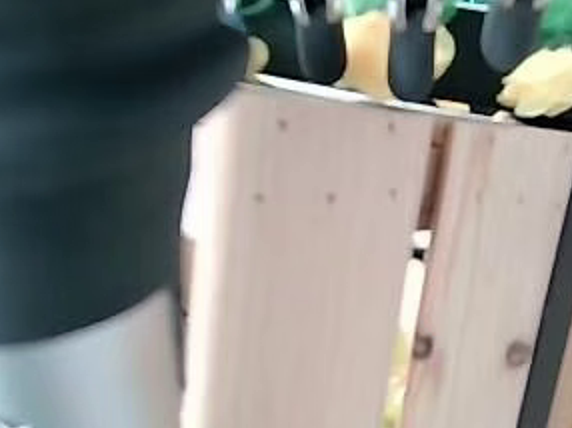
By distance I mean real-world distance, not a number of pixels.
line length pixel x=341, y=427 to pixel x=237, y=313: 5.1 cm.
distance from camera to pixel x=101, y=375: 7.8 cm.
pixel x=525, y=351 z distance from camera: 21.0 cm.
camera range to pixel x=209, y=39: 6.7 cm.
